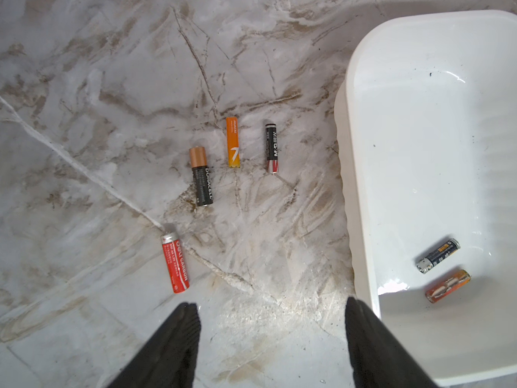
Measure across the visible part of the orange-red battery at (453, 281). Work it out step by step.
Real span ≈ 4.5 cm
Edges: (428, 298), (467, 273)
Apparent span = √((467 - 428)² + (298 - 273)²) = 46 px
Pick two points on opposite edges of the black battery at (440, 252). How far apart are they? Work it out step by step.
Real span ≈ 4.4 cm
Edges: (418, 269), (456, 241)
Apparent span = √((456 - 418)² + (269 - 241)²) = 47 px
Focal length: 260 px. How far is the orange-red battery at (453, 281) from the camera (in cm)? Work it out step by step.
Distance from the camera = focal length × real span / apparent span = 260 × 4.5 / 46 = 25.4 cm
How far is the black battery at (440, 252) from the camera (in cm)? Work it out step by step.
Distance from the camera = focal length × real span / apparent span = 260 × 4.4 / 47 = 24.3 cm
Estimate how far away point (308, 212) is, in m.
0.24
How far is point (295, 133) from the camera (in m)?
0.24
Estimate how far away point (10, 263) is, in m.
0.22
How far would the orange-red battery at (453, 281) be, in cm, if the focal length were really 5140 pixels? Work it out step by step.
Distance from the camera = focal length × real span / apparent span = 5140 × 4.5 / 46 = 502.8 cm
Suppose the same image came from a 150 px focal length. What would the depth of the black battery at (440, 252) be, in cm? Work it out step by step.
Distance from the camera = focal length × real span / apparent span = 150 × 4.4 / 47 = 14.0 cm
